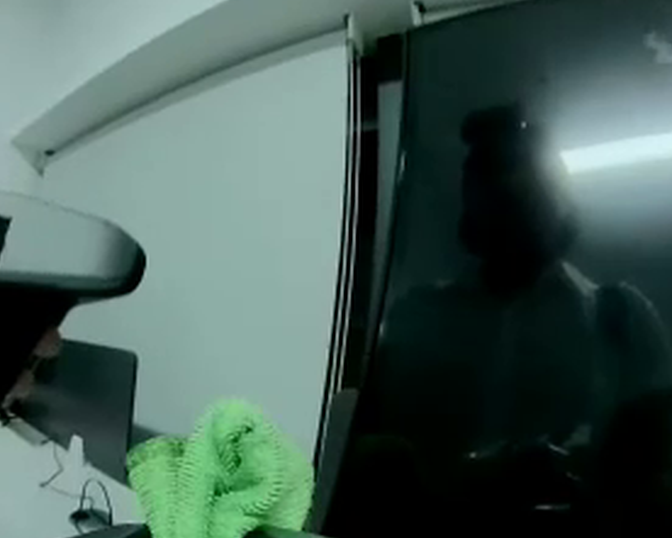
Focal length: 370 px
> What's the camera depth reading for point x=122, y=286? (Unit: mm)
120
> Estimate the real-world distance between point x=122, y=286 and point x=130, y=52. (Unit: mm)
1023
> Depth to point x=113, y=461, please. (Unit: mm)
502
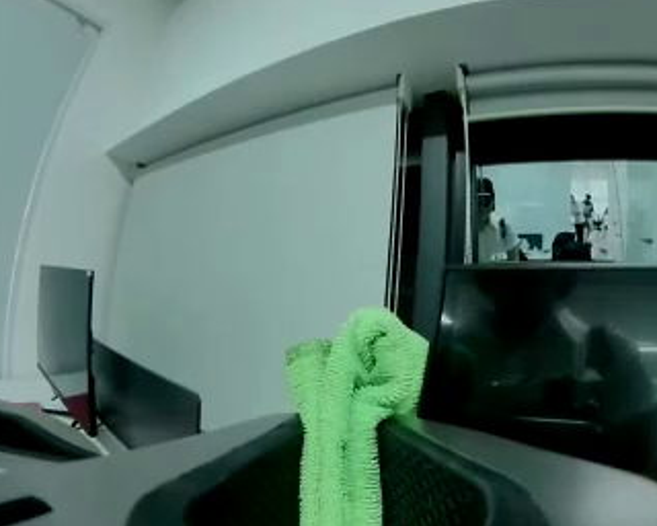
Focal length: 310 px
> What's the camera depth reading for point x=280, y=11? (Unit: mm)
756
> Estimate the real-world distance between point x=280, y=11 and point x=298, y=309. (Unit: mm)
836
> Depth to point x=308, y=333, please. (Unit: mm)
670
